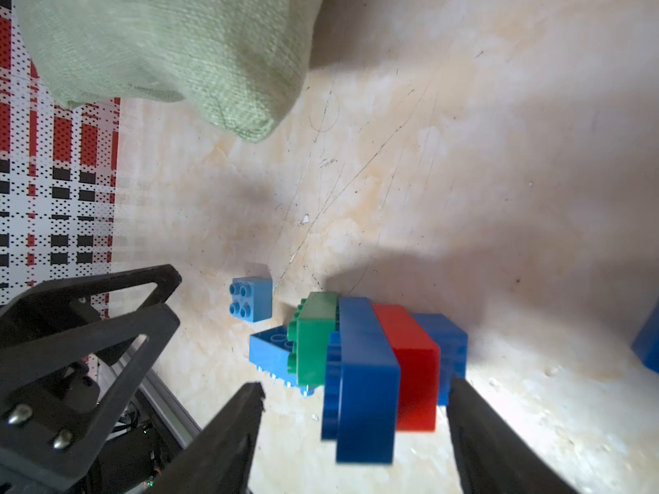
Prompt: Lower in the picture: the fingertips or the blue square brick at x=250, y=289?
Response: the fingertips

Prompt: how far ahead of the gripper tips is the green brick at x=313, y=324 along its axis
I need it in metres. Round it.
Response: 0.04m

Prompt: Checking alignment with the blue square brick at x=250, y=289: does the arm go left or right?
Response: left

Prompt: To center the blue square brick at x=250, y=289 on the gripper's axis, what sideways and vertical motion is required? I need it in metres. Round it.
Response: left 0.09m, down 0.05m

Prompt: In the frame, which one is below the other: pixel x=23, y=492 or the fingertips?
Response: pixel x=23, y=492

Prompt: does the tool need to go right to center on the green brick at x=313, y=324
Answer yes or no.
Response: no

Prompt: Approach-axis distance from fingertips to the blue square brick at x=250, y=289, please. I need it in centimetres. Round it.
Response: 13cm

